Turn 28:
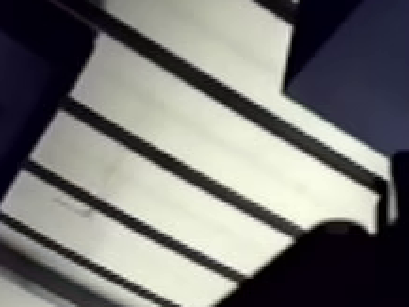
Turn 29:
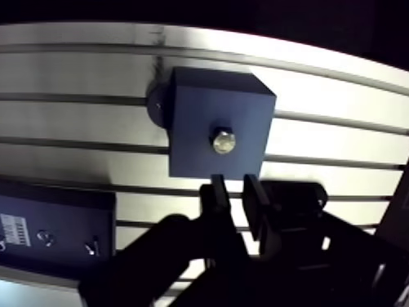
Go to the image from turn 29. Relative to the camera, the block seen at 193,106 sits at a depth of 8.8 inches.
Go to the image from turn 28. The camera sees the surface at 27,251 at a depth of 15.9 inches.
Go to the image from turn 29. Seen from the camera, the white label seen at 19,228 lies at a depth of 13.2 inches.
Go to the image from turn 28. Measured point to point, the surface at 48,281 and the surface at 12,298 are 1.2 inches apart.
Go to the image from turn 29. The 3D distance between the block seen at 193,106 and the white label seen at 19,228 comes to 11.1 inches.
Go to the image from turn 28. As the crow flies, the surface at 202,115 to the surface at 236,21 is 2.0 inches.
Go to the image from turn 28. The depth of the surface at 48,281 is 16.1 inches.
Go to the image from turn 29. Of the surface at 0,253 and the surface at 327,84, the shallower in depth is the surface at 327,84.
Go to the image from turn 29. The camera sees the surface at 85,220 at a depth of 13.3 inches.
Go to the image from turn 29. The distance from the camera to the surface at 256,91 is 9.0 inches.
